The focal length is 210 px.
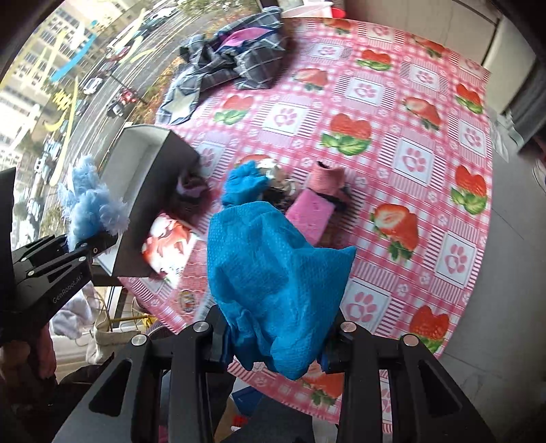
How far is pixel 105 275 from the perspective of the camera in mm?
746

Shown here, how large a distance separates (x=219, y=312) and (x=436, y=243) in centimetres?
31.5

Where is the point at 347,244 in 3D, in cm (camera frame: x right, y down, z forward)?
(10.3, 1.7, 28.9)

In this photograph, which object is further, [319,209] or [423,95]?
[423,95]

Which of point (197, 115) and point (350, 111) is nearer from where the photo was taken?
point (350, 111)

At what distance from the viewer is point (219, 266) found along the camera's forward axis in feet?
0.27

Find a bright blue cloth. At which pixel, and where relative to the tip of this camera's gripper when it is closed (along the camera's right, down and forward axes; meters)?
(273, 265), offset (-0.002, -0.024, -0.047)

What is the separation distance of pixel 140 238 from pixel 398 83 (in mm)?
593

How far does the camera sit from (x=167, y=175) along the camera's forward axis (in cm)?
33.1

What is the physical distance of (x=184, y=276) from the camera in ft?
0.60

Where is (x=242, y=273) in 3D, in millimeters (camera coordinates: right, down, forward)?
(-13, 16, 82)

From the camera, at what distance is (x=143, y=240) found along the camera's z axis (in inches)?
12.95

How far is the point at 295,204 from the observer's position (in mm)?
249

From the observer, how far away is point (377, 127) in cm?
30.1

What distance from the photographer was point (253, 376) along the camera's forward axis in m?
0.26

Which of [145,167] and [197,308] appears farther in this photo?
[145,167]

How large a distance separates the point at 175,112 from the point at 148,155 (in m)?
0.13

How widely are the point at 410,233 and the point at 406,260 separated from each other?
4.1 centimetres
